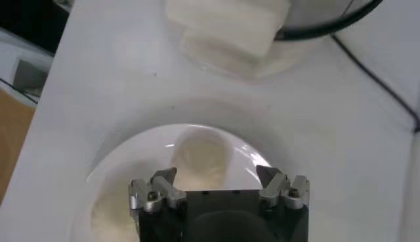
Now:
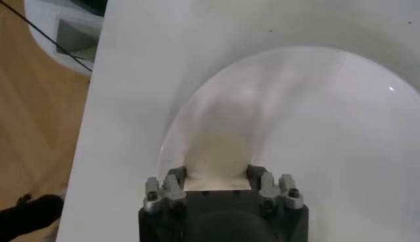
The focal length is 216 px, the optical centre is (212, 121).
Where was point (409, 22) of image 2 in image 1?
[269, 106]
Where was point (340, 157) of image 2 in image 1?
hidden
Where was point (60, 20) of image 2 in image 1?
[20, 60]
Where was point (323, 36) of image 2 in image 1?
[211, 111]
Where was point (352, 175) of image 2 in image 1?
hidden
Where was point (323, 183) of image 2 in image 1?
hidden
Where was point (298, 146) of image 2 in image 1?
hidden
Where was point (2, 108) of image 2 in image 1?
out of view
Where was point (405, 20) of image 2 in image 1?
[266, 104]
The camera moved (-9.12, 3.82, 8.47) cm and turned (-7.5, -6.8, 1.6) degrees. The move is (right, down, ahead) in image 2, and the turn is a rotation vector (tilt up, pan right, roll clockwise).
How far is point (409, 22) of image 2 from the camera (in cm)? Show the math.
Match in image 1: (269, 106)
Lens distortion: small
Without the rotation = (269, 106) rotated by (7.5, 6.8, -1.6) degrees = (298, 74)
Parallax in x = 298 - 409 = -111 px
Pixels from centre = 298 - 212 = 86 px
Depth = (focal length × move right - pixels from centre × move ahead) / parallax = (216 × (-9.12) - 86 × 8.47) / (-111) = (-1969.92 - 728.42) / (-111) = -2698.34 / (-111) = 24.3 cm
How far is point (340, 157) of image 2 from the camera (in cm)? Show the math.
Match in image 1: hidden, so can't triangulate
Depth by eye ≈ 24.1 cm
